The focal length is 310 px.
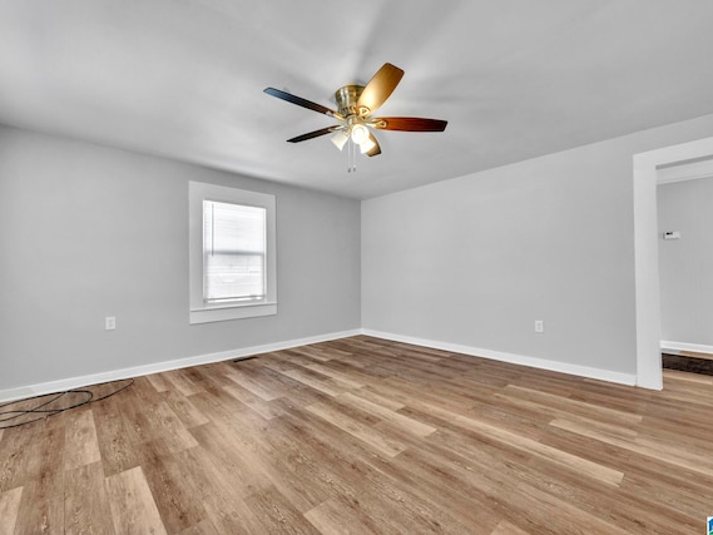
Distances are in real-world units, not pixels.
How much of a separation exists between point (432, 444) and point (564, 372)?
223cm

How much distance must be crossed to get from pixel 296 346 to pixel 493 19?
4.25m

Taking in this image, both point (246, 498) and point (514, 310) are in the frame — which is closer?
point (246, 498)

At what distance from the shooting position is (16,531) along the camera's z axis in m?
1.33

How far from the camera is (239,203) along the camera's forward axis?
4.15 metres

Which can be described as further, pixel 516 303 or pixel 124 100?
pixel 516 303

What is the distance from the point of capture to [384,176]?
168 inches

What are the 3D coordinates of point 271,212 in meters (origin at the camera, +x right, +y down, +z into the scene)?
(-1.21, -0.79, 4.47)

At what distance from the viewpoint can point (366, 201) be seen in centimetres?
564

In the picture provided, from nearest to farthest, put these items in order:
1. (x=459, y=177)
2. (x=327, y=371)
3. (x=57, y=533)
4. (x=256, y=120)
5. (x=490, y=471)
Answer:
(x=57, y=533) < (x=490, y=471) < (x=256, y=120) < (x=327, y=371) < (x=459, y=177)

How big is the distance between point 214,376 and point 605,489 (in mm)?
3264

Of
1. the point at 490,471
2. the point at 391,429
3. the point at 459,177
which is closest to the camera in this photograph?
the point at 490,471

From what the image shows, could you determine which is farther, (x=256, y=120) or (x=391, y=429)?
(x=256, y=120)

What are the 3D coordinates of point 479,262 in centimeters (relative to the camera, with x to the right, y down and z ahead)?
(161, -7, 416)

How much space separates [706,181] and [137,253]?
23.3 feet

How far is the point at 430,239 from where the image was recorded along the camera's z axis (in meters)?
4.70

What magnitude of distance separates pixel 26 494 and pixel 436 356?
3.71 m

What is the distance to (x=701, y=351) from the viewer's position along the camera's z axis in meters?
4.28

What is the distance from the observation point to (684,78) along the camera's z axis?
84.6 inches

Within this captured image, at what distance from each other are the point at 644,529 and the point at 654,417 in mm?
1427

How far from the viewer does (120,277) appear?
328 centimetres

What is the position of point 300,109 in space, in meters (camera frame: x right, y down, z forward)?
(-0.44, -1.24, 2.46)

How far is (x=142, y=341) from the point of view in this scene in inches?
133
